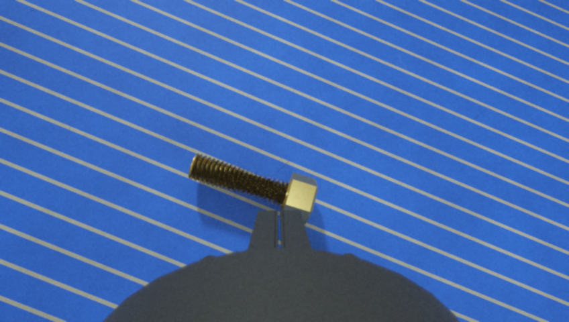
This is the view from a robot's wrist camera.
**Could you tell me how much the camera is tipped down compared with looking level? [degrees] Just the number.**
74

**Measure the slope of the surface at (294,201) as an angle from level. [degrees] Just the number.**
0

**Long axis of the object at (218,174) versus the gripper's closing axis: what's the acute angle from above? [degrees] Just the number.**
17

